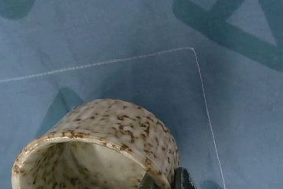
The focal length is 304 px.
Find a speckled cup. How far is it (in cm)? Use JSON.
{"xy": [103, 138], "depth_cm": 11.6}
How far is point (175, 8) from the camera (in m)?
0.136
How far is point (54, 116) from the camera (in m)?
0.185
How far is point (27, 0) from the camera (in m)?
0.149
